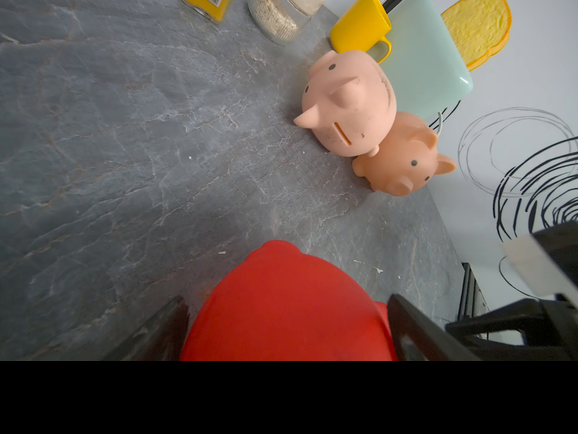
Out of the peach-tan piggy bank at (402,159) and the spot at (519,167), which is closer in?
The peach-tan piggy bank at (402,159)
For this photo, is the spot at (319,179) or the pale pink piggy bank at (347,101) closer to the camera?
The pale pink piggy bank at (347,101)
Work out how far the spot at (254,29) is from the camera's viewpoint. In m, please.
0.272m
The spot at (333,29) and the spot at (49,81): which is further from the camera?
The spot at (333,29)
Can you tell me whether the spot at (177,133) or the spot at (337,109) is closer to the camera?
The spot at (177,133)
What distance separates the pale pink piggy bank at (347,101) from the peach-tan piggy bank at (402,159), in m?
0.115m
